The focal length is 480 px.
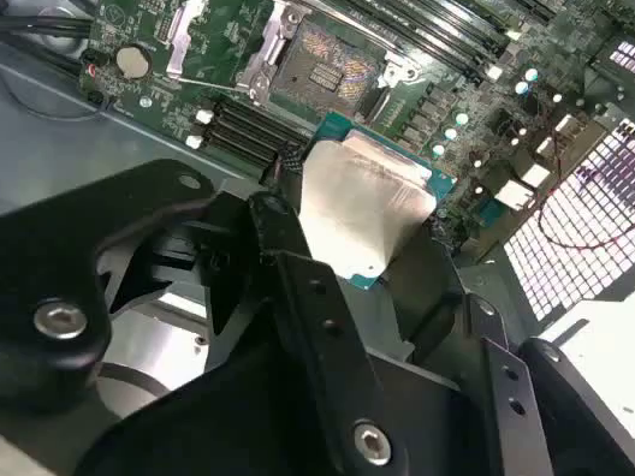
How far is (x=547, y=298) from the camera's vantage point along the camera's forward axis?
0.280 meters

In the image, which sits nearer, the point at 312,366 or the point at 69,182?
the point at 312,366

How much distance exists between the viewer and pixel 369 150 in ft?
0.475

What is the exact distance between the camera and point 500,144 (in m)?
0.331

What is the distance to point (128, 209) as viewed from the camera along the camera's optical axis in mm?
85

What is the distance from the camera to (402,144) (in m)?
0.329

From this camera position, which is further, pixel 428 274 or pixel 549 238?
pixel 549 238

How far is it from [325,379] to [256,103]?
0.276 meters

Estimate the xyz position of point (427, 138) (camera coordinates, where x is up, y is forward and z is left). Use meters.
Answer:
(0.069, 0.331, -0.077)

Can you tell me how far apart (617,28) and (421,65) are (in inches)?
4.66

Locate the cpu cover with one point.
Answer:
[217,27]

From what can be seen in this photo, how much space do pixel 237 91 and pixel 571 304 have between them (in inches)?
9.54

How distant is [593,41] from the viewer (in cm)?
28.9

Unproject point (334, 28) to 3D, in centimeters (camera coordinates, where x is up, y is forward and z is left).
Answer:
(12.8, 28.9, -1.1)

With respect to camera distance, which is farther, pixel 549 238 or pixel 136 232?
pixel 549 238

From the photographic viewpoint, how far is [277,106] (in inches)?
12.60

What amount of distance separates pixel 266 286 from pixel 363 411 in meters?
0.033

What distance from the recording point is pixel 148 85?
316 millimetres
